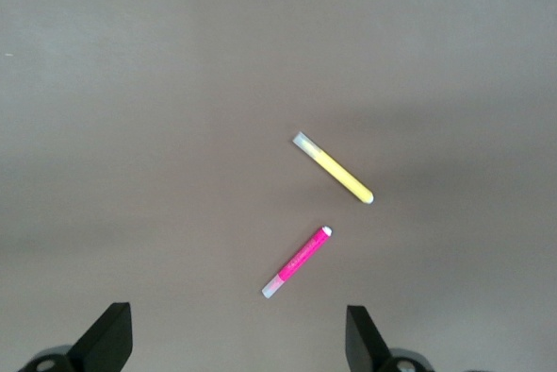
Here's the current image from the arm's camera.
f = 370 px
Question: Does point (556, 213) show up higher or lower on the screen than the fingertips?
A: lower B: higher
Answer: B

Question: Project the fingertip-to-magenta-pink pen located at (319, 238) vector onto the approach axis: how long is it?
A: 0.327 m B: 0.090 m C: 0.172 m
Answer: A

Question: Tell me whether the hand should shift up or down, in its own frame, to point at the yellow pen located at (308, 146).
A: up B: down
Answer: A

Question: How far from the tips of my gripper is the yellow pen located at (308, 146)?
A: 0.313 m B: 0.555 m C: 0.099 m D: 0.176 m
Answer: A

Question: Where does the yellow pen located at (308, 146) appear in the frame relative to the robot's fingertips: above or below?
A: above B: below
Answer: A

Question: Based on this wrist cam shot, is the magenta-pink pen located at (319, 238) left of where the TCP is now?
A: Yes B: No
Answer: B

